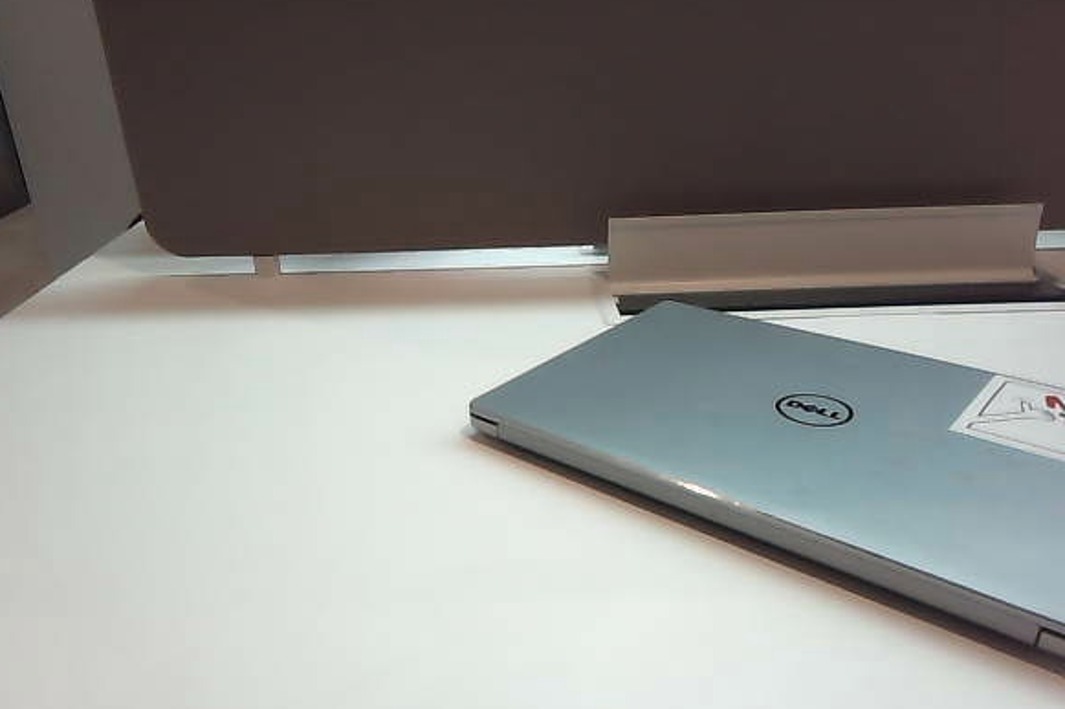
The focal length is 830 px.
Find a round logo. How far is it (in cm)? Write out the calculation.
Pixel: (812, 409)
Edge pixels: (778, 411), (853, 411)
Span in pixels = 853 - 778 = 75 px
Real span ≈ 4.1 cm
Depth = focal length · real span / span in pixels = 830 · 4.1 / 75 = 45.4 cm
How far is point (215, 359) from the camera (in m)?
0.625
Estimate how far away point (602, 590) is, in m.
0.368
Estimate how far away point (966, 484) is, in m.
0.395
